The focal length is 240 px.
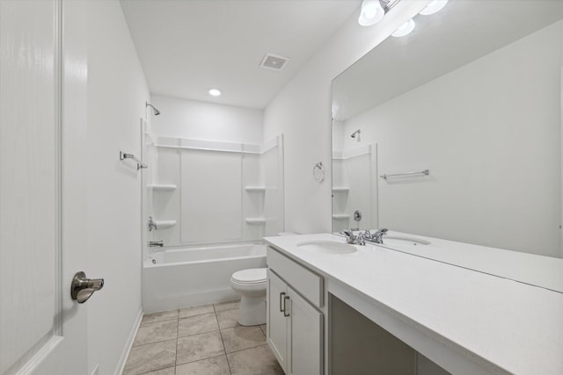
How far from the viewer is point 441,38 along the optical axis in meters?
1.21

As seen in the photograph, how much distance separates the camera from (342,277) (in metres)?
0.97

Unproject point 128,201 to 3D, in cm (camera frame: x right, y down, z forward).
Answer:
(-121, 11, 191)

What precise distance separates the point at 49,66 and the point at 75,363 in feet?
2.11

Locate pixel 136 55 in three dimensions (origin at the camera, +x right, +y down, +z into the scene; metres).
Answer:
(-1.34, -1.22, 2.23)

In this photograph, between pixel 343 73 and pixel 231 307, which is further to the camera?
pixel 231 307

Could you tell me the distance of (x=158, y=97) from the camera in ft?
10.6

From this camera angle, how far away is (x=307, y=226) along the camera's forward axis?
2385 mm

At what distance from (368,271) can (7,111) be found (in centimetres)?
114

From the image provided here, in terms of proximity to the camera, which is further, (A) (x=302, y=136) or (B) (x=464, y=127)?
(A) (x=302, y=136)

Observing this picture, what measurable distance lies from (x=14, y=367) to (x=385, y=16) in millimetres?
2081

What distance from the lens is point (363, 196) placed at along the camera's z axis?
5.65ft

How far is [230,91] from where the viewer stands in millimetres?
3080

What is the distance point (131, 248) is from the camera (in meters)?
2.02

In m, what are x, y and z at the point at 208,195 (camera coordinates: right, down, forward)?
(-1.05, 0.11, 3.45)

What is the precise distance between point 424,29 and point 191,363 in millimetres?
2572

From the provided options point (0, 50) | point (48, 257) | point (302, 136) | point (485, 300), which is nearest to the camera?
point (0, 50)

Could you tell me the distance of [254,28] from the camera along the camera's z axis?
1922mm

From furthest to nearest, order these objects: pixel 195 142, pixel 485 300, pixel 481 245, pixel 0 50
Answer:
pixel 195 142
pixel 481 245
pixel 485 300
pixel 0 50

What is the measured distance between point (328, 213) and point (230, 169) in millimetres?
1975

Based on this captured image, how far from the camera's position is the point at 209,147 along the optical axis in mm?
3441

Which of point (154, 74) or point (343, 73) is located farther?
point (154, 74)

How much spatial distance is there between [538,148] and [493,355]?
0.77 m
